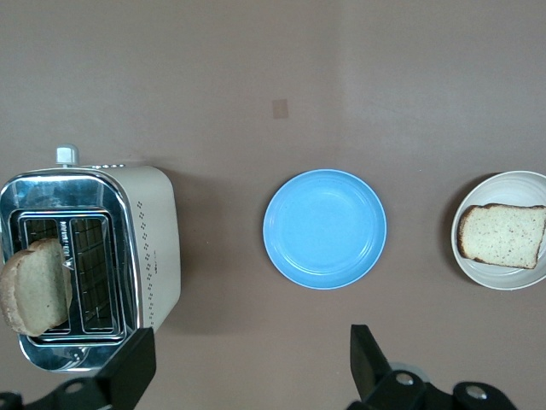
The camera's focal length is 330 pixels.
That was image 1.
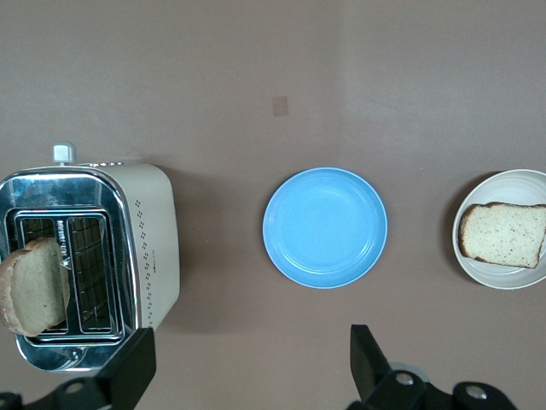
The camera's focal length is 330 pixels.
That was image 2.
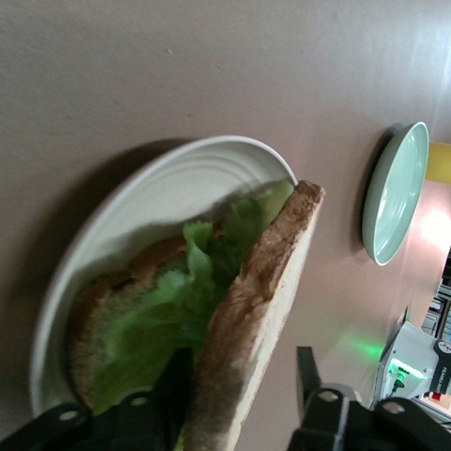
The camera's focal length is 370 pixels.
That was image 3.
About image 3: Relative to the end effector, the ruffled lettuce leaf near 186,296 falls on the left.
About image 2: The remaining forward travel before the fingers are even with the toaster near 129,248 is 21 cm.
